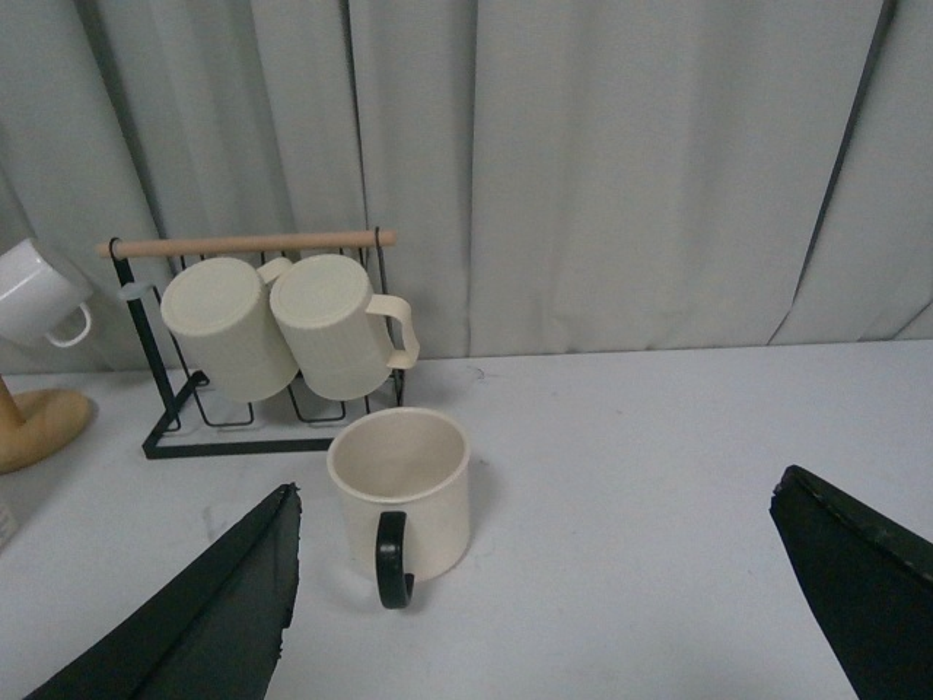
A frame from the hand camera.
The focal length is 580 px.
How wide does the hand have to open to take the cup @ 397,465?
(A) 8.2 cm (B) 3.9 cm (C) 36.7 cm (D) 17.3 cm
(A) 8.2 cm
